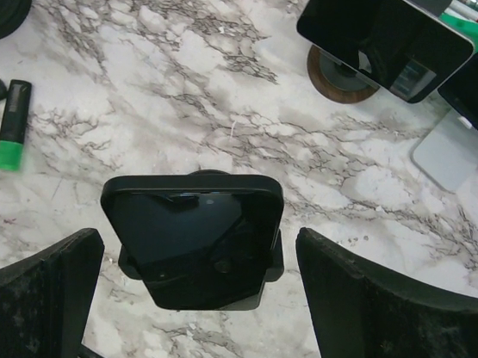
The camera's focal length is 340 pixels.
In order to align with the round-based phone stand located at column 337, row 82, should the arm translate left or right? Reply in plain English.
Right for the round-based phone stand located at column 337, row 82.
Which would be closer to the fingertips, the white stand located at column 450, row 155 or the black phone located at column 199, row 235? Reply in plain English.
The black phone is nearer.
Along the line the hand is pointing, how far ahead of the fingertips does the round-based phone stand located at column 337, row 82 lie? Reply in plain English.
That'd be 10.5 in.
